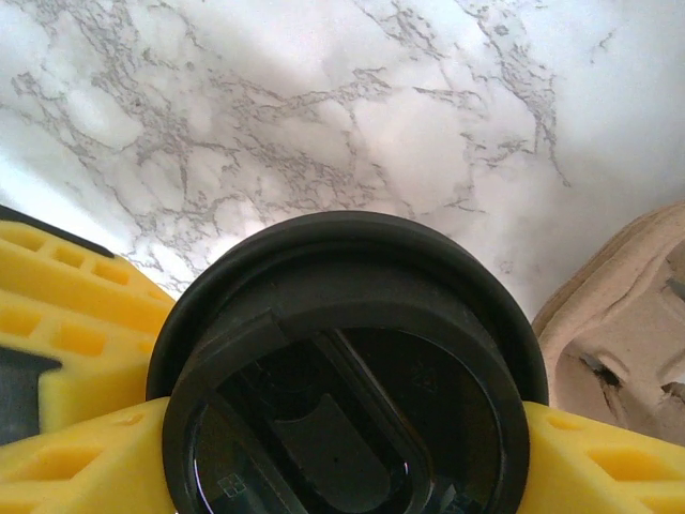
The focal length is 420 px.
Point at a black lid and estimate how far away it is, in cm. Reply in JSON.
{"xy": [348, 364], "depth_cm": 7.6}
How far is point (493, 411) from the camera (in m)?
0.077
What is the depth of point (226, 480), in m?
0.084
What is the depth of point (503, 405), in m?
0.075
